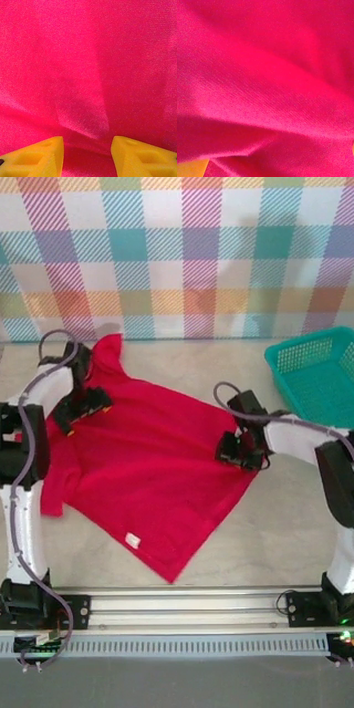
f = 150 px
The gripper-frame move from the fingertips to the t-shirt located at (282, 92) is 0 millimeters right, 39 millimeters up and 3 millimeters back.
